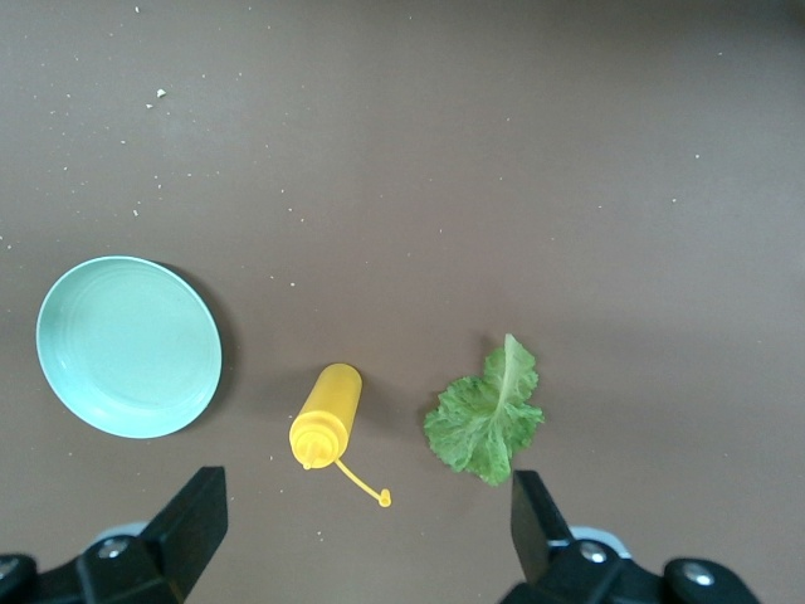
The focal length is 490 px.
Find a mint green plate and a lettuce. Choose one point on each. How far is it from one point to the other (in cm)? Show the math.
Mint green plate: pixel (127, 336), depth ≈ 52.3 cm
Lettuce: pixel (484, 420), depth ≈ 50.8 cm
Difference across the image ≈ 39.3 cm
Depth difference = 52.3 − 50.8 = 1.5 cm
Distance = √(difference across the image² + depth difference²) = √(39.3² + 1.5²) = 39.3 cm
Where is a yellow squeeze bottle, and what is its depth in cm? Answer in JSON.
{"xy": [322, 424], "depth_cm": 38.3}
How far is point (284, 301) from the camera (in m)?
0.51
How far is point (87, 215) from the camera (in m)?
0.50
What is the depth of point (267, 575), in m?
0.58
